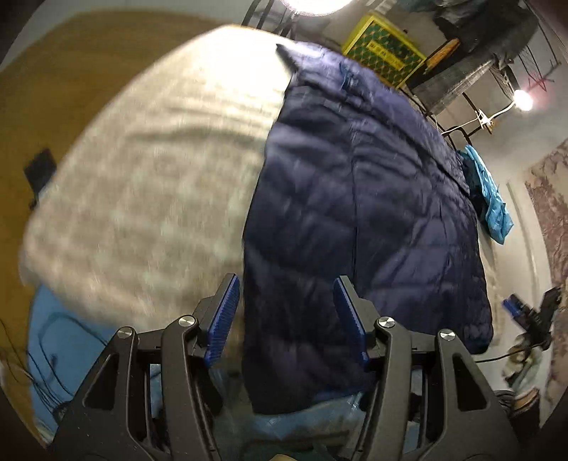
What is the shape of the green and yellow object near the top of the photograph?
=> It appears roughly rectangular.
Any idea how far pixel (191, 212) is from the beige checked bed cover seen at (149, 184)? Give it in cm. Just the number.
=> 5.4
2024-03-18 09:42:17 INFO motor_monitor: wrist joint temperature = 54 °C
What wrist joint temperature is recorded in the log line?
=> 54 °C
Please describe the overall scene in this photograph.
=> A dark navy quilted item is spread over a pale checked cover, with two black gripper fingers bearing blue pads in the foreground. A green and yellow object and some clothing or cloth lie near the far edge, where bright lights are also visible. Part of a brown floor can be seen on the left.
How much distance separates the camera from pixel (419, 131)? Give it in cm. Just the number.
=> 40.5
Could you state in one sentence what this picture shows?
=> The picture shows a two-fingered black gripper in front of a navy quilted item laid out on a pale checked surface.
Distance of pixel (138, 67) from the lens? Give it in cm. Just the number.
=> 22.1
